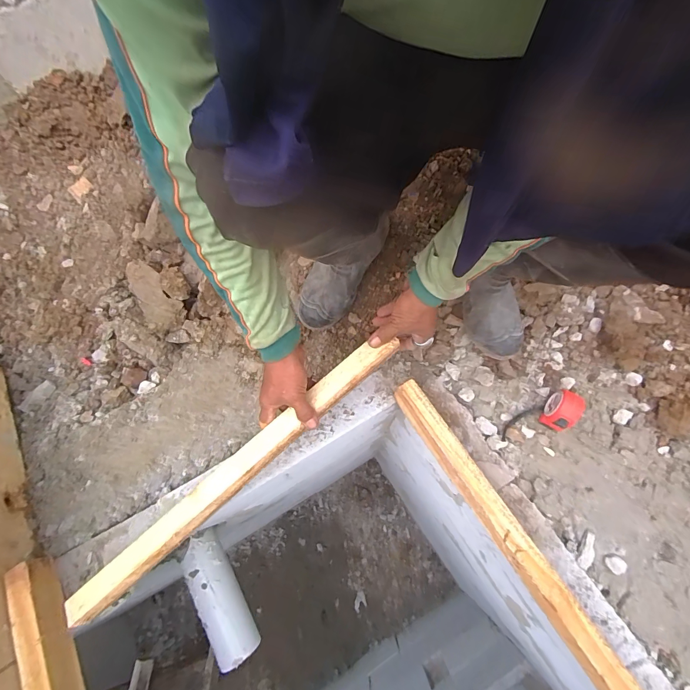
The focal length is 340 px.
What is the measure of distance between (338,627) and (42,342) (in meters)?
1.805

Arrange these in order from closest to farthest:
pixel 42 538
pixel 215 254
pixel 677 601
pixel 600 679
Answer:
pixel 215 254 < pixel 600 679 < pixel 677 601 < pixel 42 538

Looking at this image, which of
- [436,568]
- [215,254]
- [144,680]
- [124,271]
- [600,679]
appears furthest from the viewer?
[436,568]

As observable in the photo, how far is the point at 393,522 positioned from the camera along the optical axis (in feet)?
6.172

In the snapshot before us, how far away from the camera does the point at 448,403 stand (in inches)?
24.85

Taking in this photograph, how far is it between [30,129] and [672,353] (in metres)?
1.346

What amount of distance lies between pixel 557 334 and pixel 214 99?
667 mm

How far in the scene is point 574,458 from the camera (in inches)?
22.92

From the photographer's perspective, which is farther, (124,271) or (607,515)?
(124,271)

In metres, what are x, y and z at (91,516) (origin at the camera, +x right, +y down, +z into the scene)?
(-0.425, 0.287, 0.576)

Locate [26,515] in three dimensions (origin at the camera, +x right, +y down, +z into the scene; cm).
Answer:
(-53.9, 28.7, 58.0)

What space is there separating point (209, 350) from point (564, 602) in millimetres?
698

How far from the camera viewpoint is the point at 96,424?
66.3 centimetres

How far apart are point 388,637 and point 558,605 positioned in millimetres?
1601

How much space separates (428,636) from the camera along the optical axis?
60.28 inches

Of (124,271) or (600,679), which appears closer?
(600,679)

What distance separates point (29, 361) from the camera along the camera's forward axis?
712mm

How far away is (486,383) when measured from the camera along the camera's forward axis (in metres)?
0.633

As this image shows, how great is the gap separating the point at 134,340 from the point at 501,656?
1.520 meters

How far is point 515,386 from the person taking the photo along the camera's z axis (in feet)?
2.086

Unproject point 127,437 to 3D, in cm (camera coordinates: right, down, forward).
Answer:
(-40.2, 17.1, 63.5)

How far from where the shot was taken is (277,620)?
1.668 metres
